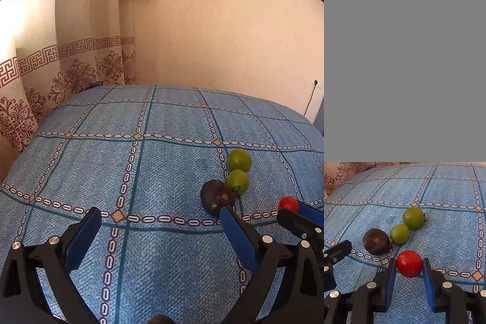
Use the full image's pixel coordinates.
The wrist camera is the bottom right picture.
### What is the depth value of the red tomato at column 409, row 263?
4.7 inches

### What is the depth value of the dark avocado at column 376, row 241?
7.0 inches

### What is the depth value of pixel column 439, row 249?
6.6 inches

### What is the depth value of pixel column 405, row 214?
7.5 inches

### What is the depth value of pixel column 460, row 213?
7.8 inches

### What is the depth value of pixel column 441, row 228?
7.5 inches

